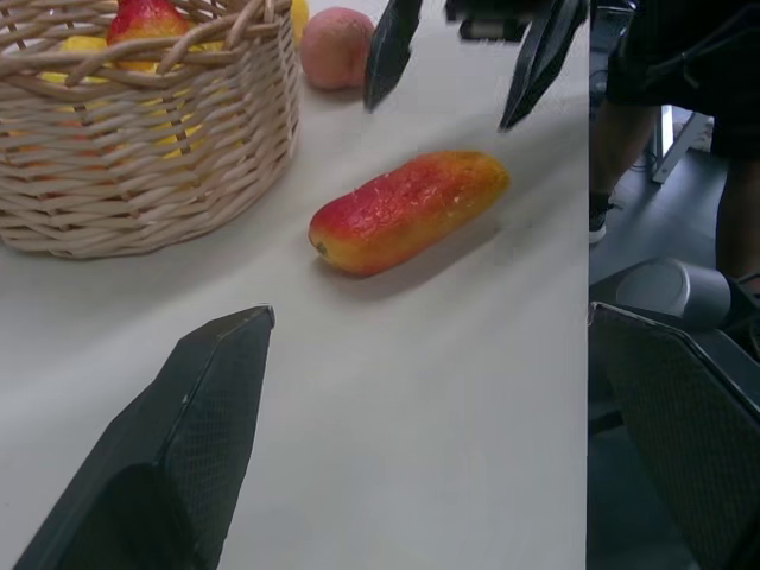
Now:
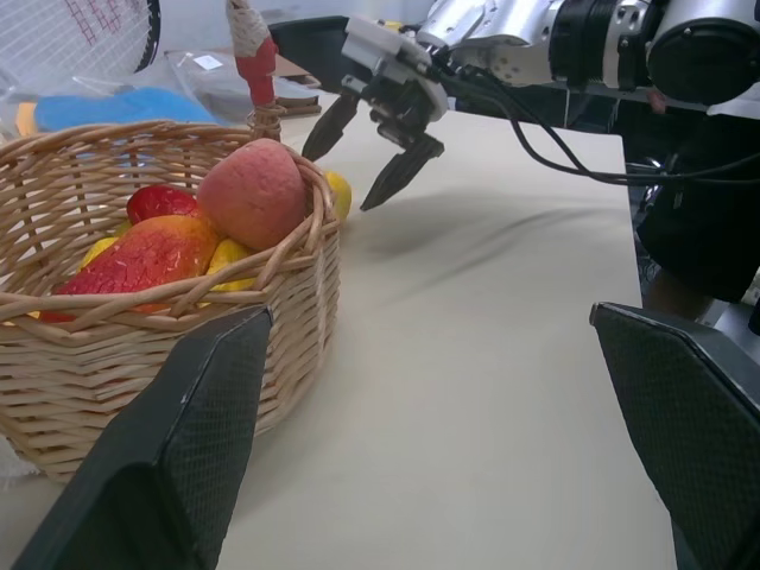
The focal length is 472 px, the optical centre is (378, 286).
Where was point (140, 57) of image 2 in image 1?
out of view
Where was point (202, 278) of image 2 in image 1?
[174, 37]
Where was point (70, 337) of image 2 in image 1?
[70, 91]
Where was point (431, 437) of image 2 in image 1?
hidden
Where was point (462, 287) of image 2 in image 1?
[427, 89]
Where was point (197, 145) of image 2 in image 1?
out of view
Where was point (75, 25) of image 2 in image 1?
out of view
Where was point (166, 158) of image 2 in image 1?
out of view
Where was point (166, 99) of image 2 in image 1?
out of view
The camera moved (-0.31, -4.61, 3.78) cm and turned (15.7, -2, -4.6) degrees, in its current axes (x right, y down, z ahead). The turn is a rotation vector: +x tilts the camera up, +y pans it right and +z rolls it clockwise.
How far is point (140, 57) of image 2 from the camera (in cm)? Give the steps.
Same point in image 1: out of view, so can't triangulate
Depth by eye ≈ 68.8 cm
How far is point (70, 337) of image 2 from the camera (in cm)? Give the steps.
Same point in image 1: (70, 91)
Lens distortion: small
Corrected for the turn = (70, 91) rotated by (-15.7, 2, 4.6) degrees = (125, 212)
Shift in y = 212 - 337 = -125 px
Pixels from centre = 212 - 286 = -74 px
Depth = (focal length × move down - pixels from centre × move ahead) / shift = (472 × (-4.61) - (-74) × 3.78) / (-125) = (-2175.92 - (-279.72)) / (-125) = -1896.2 / (-125) = 15.2 cm
